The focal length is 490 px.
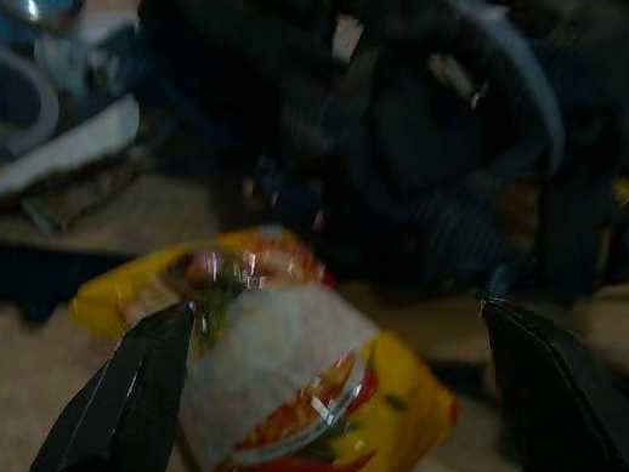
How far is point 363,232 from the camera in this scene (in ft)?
0.60

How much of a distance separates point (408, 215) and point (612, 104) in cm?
6.9

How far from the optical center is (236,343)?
0.14 m

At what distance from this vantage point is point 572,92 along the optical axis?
15.6cm

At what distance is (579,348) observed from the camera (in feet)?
0.26

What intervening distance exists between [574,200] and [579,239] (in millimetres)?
14

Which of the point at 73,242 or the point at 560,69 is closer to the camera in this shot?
the point at 560,69

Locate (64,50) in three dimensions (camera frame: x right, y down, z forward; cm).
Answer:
(-13.5, -10.0, 26.6)

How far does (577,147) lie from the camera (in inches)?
6.47

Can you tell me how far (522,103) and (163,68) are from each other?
0.557ft

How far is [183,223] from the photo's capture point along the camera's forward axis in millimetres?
244

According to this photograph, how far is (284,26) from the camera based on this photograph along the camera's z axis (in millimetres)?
189

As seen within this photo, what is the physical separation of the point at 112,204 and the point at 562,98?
198 millimetres

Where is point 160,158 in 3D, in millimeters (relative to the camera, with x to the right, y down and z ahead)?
(-84, -42, 271)

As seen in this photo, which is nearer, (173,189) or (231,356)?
(231,356)

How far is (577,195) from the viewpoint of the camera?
0.17 m

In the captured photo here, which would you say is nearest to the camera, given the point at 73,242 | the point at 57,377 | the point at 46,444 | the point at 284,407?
the point at 46,444

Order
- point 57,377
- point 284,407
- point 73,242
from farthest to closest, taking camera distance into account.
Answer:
point 73,242 → point 57,377 → point 284,407

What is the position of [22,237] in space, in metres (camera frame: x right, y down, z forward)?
(-0.130, 0.001, 0.217)

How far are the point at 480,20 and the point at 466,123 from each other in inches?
1.23

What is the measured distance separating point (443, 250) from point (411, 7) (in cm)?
8.1

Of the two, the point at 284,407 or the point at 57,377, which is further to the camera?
the point at 57,377

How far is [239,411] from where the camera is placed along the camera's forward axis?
5.26 inches
